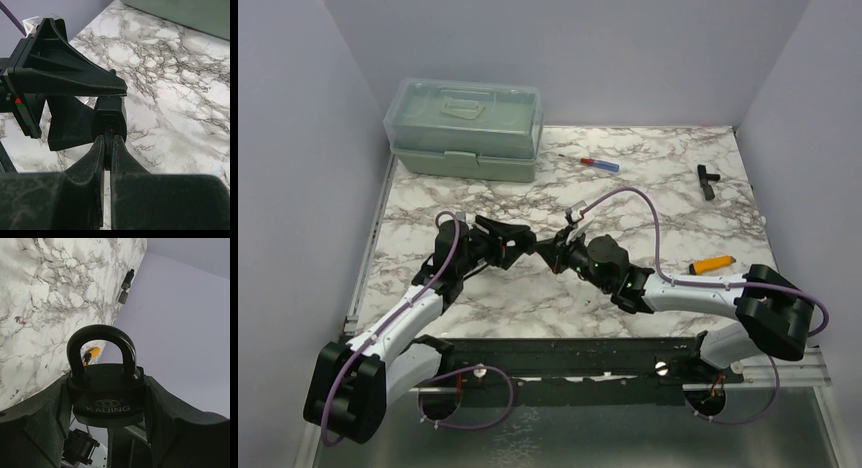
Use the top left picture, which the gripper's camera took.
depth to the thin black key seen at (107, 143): 13.3 centimetres
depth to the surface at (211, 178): 3.2 centimetres
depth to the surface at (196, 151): 28.2 centimetres
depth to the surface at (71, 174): 7.6 centimetres
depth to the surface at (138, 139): 32.8 centimetres
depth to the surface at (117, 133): 15.7 centimetres
